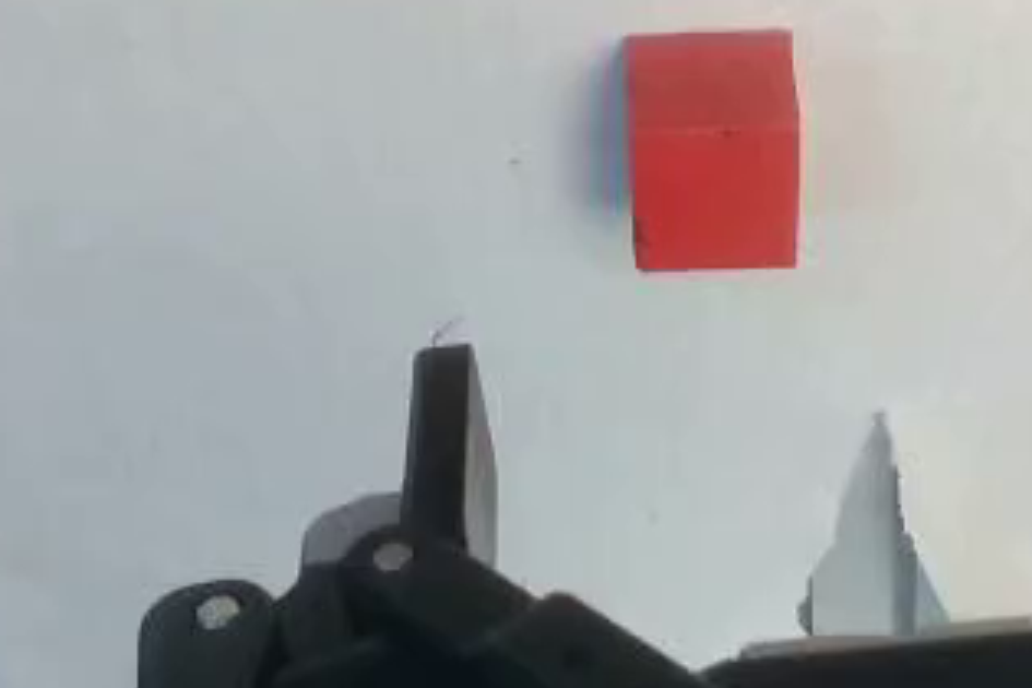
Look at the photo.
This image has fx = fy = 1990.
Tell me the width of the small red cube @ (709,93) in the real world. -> About 4.7 cm.
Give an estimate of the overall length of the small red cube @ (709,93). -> About 6.6 cm.
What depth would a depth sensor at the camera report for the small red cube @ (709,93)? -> About 56.5 cm.
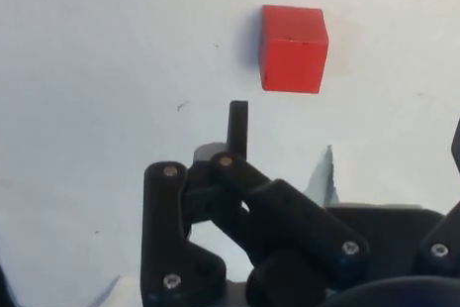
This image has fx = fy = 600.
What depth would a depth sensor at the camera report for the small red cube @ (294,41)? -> About 46.5 cm.
